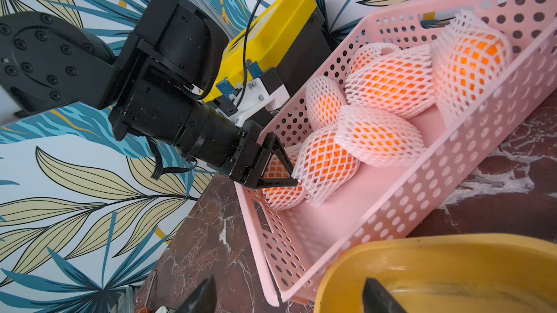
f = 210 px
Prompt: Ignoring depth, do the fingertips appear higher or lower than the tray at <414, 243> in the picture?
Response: In the picture, the fingertips appear lower than the tray at <414, 243>.

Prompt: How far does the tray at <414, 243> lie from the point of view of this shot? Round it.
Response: The z-distance from the camera to the tray at <414, 243> is 15cm.

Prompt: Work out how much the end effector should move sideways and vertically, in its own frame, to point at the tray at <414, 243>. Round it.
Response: In the gripper's own frame, pointing the fingers straight at the tray at <414, 243> calls for a shift of 9cm to the right and 2cm down.

